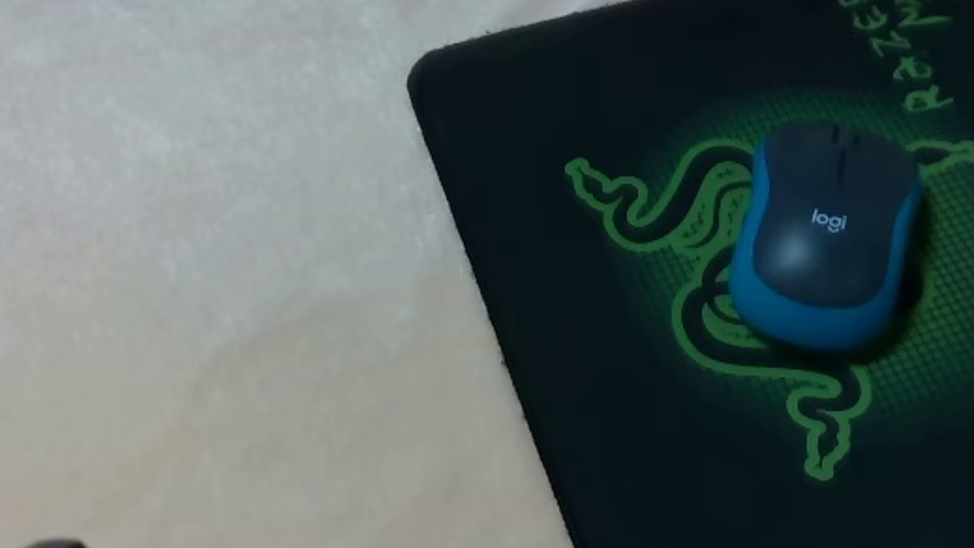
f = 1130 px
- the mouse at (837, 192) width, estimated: 5.2 centimeters
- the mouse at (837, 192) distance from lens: 37.7 centimeters
